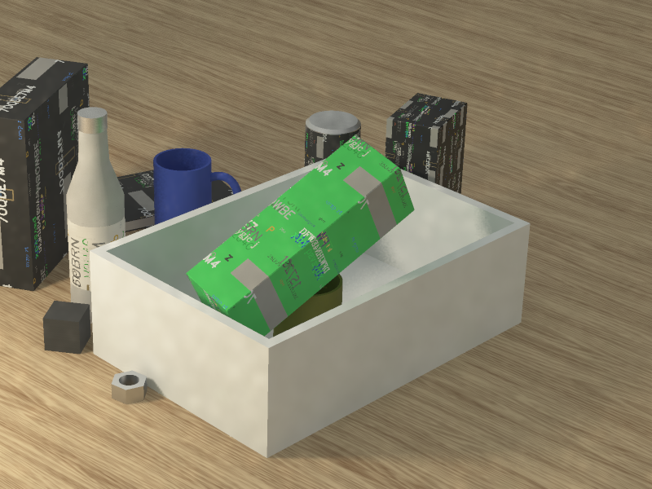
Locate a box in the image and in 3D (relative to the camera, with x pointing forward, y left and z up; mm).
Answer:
[304, 238], at (1627, 21, 6)

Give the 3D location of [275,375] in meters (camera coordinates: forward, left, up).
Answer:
(1.557, 0.046, -0.120)

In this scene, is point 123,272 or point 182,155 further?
point 182,155

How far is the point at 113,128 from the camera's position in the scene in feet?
7.461

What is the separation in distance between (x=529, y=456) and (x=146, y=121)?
2.954ft

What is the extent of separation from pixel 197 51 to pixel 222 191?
52.3 cm

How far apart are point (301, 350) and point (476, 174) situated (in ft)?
2.193

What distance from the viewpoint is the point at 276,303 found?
5.381 feet

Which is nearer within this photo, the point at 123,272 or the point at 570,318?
the point at 123,272

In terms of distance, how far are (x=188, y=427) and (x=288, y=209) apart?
0.233 metres

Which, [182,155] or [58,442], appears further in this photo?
[182,155]

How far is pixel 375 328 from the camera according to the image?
1.644 meters

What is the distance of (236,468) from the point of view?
1574mm

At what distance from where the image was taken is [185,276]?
1.794 meters

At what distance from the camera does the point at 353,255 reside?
1.677m

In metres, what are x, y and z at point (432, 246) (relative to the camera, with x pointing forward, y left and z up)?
(1.879, -0.118, -0.002)

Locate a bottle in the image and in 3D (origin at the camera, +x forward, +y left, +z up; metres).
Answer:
[92,202], at (1.742, 0.240, 0.043)

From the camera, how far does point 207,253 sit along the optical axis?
5.925ft

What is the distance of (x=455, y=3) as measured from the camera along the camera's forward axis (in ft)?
9.094
